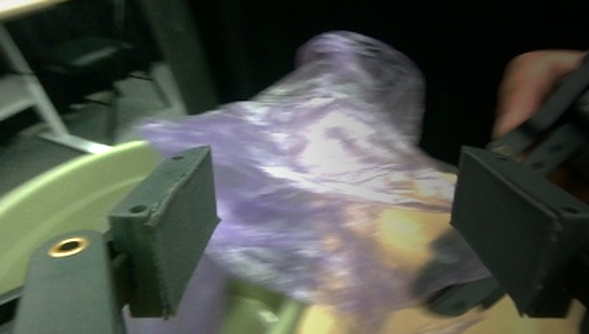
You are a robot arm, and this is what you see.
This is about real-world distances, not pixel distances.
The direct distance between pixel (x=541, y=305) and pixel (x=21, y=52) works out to 224.9 centimeters.
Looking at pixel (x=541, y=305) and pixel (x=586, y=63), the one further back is pixel (x=586, y=63).
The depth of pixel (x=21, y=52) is 174.1 centimeters.
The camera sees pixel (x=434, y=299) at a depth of 13.6 centimeters.
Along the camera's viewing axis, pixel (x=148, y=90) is 226.9 centimeters out.
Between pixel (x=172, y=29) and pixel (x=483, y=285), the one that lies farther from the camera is pixel (x=172, y=29).
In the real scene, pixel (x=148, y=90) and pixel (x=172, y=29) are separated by 99.9 centimeters, point to point.
